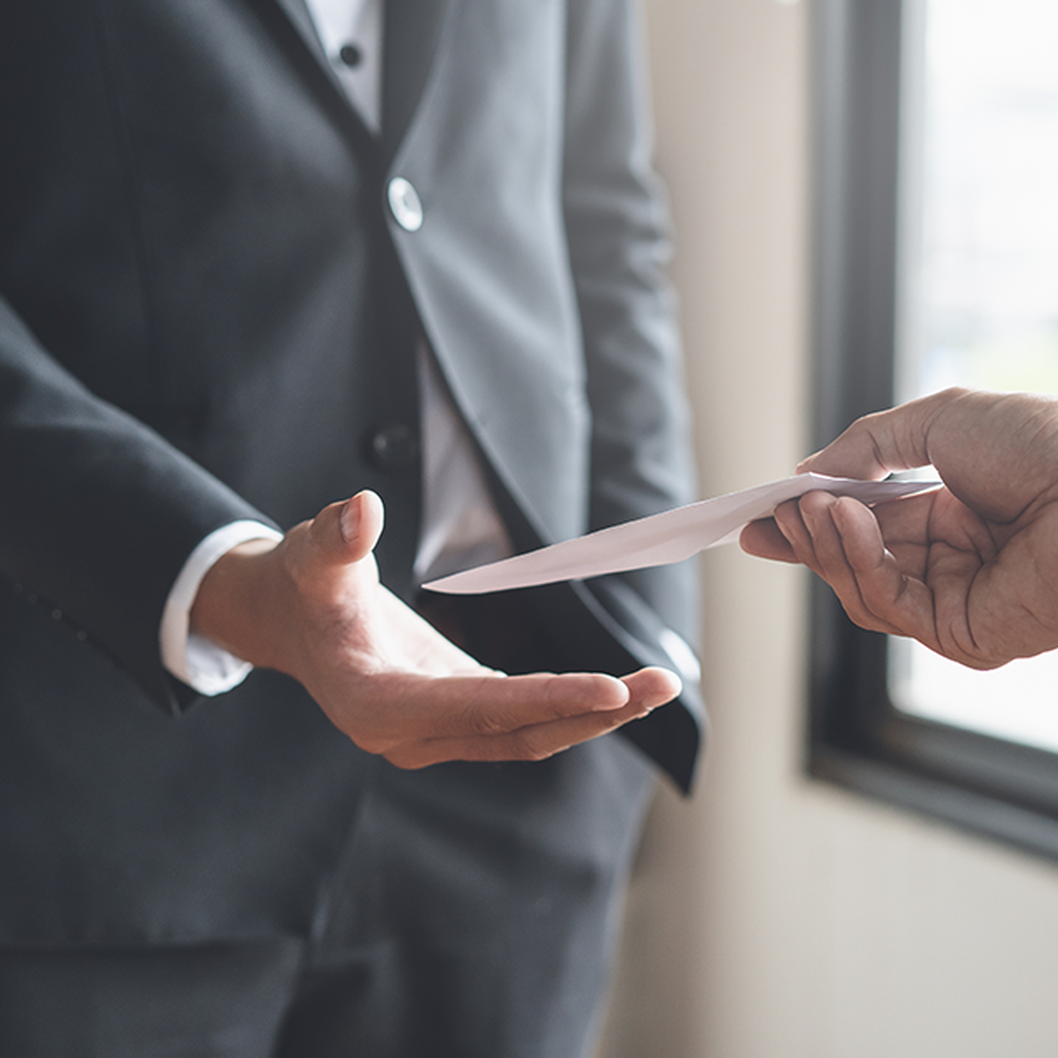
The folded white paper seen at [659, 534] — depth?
Maybe 56 centimetres.
